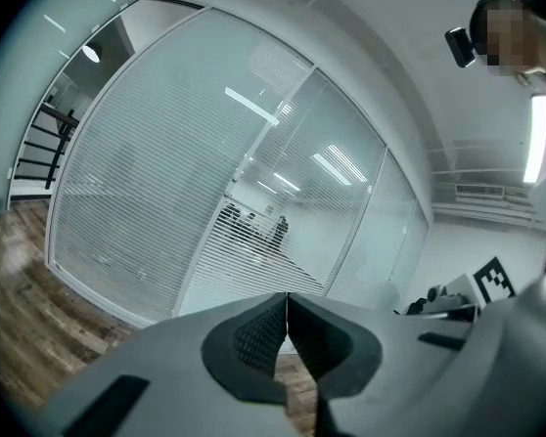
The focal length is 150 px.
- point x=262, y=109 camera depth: 89.4 cm
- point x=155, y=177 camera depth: 74.4 cm
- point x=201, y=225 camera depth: 86.8 cm
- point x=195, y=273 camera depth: 87.2 cm
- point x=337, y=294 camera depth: 131.7 cm
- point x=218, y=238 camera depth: 91.0 cm
